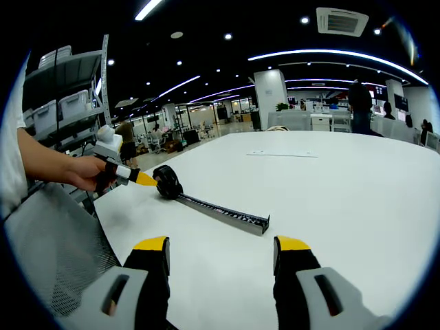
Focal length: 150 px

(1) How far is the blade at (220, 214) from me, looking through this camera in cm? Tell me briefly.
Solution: 26.7cm from the camera.
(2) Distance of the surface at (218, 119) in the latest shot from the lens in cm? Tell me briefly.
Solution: About 538.2cm.
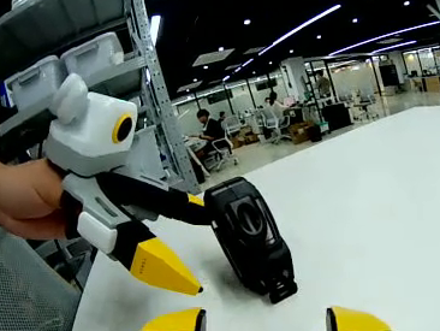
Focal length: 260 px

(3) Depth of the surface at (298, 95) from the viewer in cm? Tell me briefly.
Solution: The surface at (298, 95) sits about 520.5cm away.
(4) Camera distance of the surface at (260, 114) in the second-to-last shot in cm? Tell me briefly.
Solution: The surface at (260, 114) in the second-to-last shot sits about 511.2cm away.
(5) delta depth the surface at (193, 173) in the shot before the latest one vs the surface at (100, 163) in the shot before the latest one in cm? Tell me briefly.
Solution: About 29.5cm.
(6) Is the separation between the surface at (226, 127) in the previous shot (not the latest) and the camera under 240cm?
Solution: no
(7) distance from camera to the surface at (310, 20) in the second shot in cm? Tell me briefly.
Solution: Roughly 436.2cm.
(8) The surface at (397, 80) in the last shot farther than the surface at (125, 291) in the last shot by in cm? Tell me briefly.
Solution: 413.0cm more distance.
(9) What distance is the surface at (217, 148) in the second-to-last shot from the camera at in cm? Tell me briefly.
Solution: Roughly 82.6cm from the viewpoint.
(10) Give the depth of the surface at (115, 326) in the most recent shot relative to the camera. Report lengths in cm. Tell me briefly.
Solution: Looks like 20.2cm.
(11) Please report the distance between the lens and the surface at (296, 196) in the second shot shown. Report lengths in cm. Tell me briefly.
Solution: It's roughly 36.1cm from the lens.
